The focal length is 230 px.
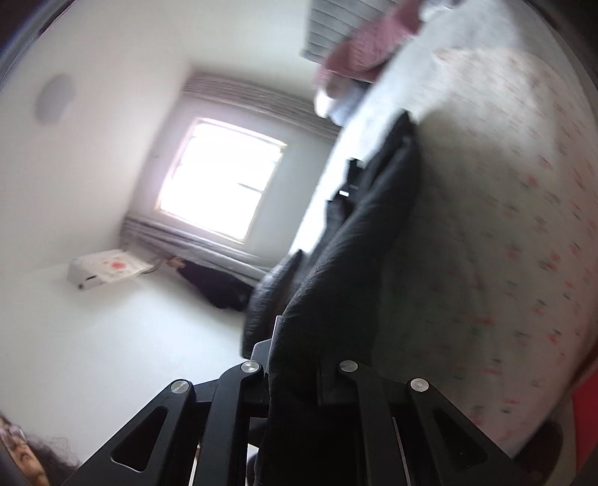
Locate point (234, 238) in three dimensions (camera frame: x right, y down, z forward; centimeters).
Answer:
(-80.2, -26.6, 273.5)

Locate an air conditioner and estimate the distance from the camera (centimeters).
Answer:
[108,267], 156.8 centimeters

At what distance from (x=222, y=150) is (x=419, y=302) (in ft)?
9.62

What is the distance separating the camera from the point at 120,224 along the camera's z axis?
7.375 ft

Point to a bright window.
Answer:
(220, 179)

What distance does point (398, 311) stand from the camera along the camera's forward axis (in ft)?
0.85

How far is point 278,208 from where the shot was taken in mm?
2680

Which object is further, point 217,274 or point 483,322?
point 217,274

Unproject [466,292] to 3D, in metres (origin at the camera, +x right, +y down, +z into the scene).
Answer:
(0.156, 0.030, 0.173)

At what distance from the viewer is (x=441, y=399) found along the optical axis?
5.5 cm

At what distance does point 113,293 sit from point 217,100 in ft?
8.05

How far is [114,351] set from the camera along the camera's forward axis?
0.98 m

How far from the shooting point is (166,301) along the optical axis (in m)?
1.93

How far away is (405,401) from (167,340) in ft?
5.87

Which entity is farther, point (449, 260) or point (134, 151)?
point (134, 151)

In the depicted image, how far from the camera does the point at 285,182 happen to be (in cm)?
264.3

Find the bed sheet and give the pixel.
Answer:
(505, 224)

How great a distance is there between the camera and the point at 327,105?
4.723 ft

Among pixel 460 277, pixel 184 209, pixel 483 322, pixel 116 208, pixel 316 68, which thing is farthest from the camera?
pixel 184 209

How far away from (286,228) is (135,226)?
76.53 inches
